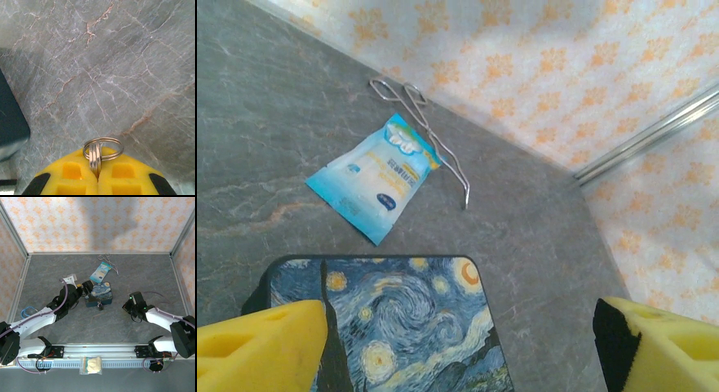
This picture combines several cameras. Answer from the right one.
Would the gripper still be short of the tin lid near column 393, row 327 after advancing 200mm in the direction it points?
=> no
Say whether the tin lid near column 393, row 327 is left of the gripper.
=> yes
